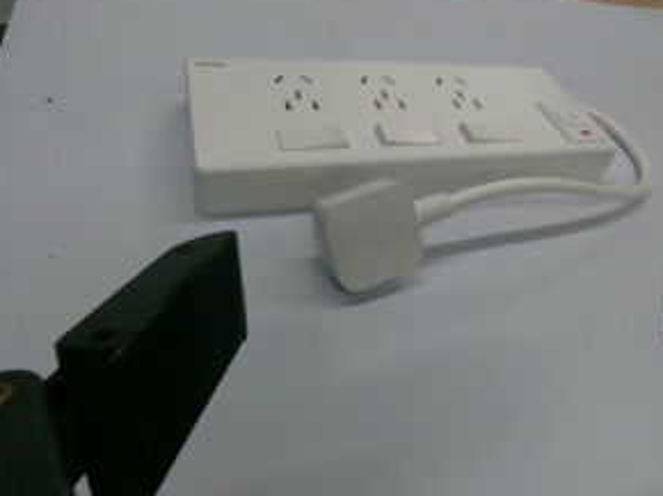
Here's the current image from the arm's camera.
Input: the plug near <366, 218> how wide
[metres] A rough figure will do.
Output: 0.04 metres.
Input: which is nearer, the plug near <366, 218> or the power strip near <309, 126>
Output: The plug.
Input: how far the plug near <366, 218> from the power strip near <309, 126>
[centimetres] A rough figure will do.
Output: 7 centimetres.
